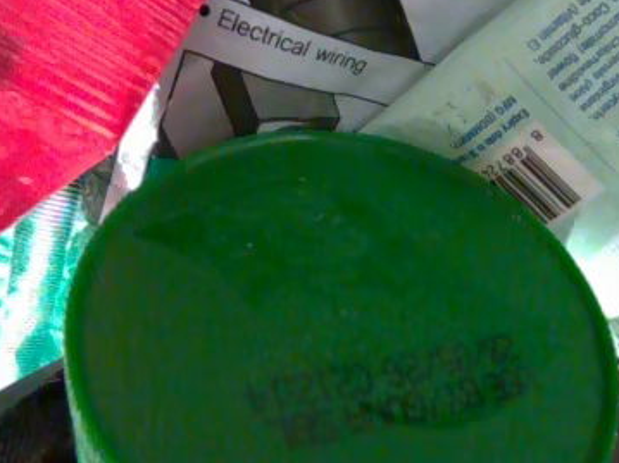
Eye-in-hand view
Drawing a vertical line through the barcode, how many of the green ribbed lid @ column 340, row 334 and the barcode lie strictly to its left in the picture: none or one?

one

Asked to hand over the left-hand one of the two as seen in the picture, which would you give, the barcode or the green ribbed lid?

the green ribbed lid

